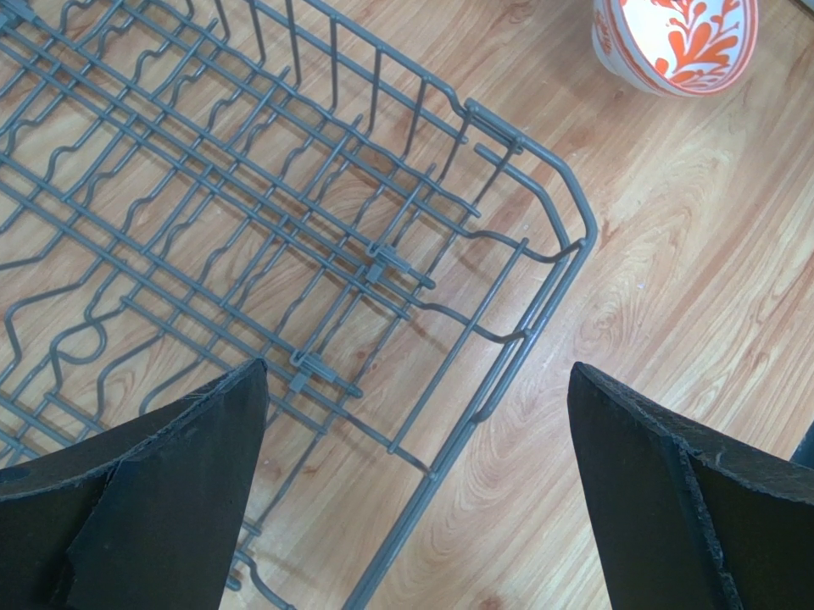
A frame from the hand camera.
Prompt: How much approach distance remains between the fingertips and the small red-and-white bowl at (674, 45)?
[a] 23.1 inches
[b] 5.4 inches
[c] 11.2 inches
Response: c

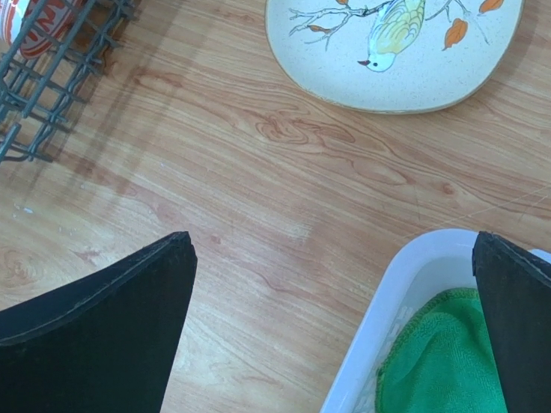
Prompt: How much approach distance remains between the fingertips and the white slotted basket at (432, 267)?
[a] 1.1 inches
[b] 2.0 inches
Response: b

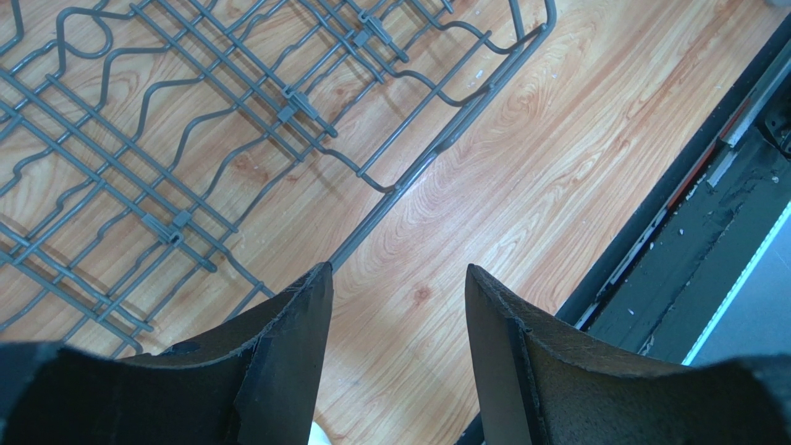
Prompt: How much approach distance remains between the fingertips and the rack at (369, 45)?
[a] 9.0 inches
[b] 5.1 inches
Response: a

